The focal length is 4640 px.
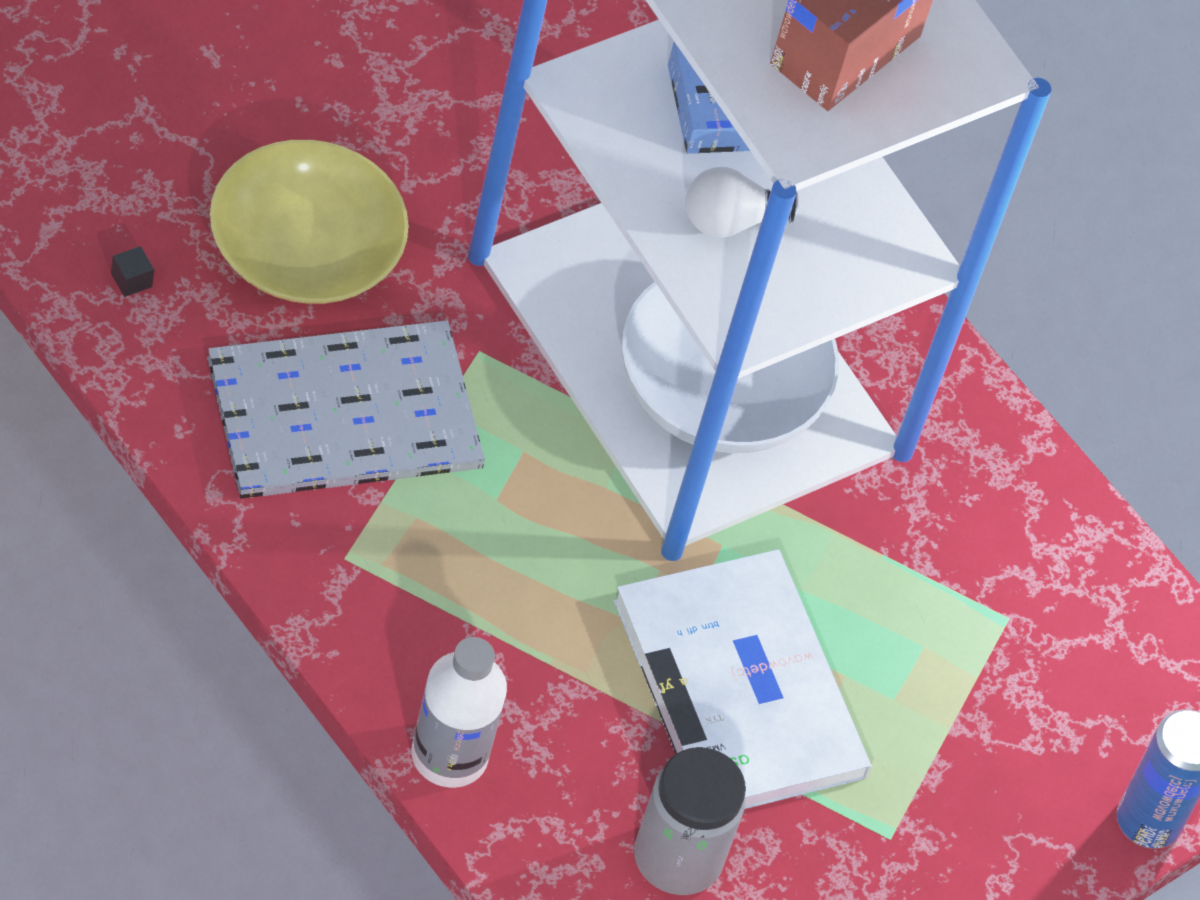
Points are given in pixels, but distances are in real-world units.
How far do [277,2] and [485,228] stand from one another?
0.314 m

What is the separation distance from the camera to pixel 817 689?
3.622 m

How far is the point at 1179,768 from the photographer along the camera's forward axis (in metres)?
3.506

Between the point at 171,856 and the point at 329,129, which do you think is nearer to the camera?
the point at 329,129

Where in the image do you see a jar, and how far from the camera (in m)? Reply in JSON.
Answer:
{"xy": [690, 821], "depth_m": 3.435}

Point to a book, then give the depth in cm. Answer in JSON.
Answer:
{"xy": [344, 409], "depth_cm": 370.7}

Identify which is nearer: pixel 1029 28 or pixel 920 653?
pixel 920 653

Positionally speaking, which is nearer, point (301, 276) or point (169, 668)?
point (301, 276)

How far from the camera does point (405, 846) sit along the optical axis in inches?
179.68

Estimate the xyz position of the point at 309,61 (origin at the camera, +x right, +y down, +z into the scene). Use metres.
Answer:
(-0.245, -0.327, 3.907)

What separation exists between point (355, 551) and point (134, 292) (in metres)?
0.295

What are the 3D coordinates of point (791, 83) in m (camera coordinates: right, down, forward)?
(0.138, -0.264, 3.339)

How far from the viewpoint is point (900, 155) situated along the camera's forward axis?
5.122 metres

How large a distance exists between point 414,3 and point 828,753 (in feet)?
2.593

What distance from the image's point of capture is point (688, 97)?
141.23 inches

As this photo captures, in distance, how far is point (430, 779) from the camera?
11.642 ft

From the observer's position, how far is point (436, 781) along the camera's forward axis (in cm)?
354.7

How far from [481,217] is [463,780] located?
49.3cm

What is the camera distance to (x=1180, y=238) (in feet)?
16.789
